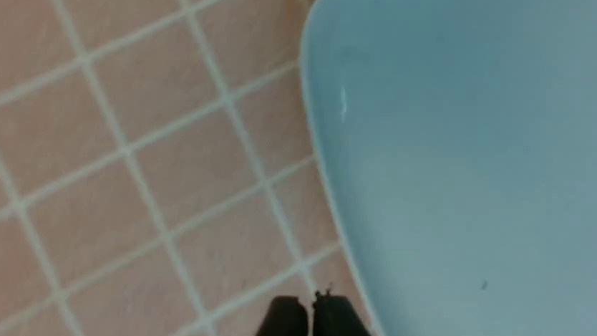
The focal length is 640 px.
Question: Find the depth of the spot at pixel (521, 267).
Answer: 30.0 centimetres

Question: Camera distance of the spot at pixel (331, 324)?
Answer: 10.1 centimetres

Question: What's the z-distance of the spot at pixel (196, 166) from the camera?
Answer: 28.3 centimetres

